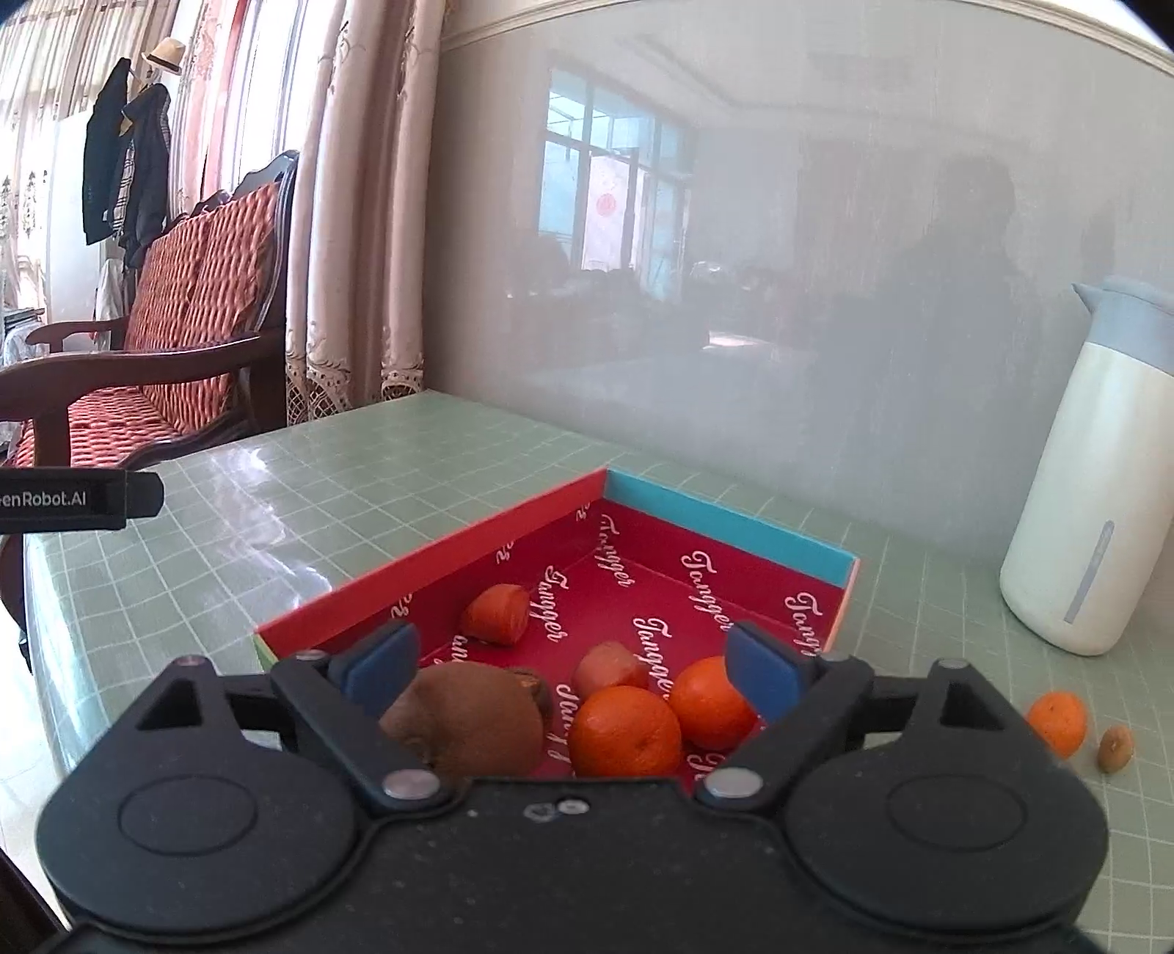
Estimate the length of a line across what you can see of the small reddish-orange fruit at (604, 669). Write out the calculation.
Real size ≈ 3.0 cm
Opposite edges: (572, 675), (645, 662)
Apparent size = √((645 − 572)² + (675 − 662)²) = 74 px
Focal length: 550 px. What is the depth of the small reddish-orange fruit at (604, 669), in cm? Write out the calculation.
Depth = focal length × real size / apparent size = 550 × 3.0 / 74 = 22.3 cm
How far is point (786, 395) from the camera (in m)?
0.467
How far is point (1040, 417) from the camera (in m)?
0.326
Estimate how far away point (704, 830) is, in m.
0.049
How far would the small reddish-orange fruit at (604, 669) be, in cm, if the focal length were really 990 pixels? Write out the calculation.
Depth = focal length × real size / apparent size = 990 × 3.0 / 74 = 40.1 cm
